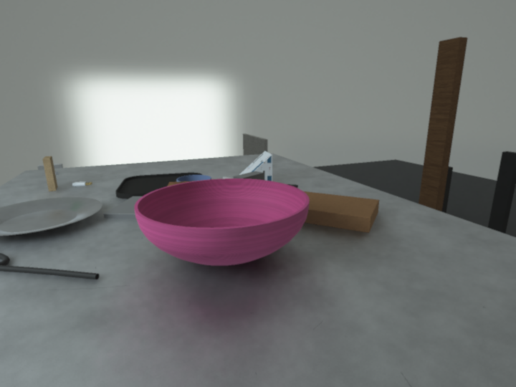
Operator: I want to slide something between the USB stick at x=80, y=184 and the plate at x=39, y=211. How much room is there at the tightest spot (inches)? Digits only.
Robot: 6.0
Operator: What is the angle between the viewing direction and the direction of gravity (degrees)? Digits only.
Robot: 74
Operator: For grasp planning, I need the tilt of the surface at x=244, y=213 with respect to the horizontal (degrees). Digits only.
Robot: 39
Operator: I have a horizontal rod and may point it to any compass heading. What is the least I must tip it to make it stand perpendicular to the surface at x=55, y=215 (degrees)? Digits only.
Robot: 90
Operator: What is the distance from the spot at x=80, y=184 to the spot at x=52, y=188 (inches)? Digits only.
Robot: 2.3
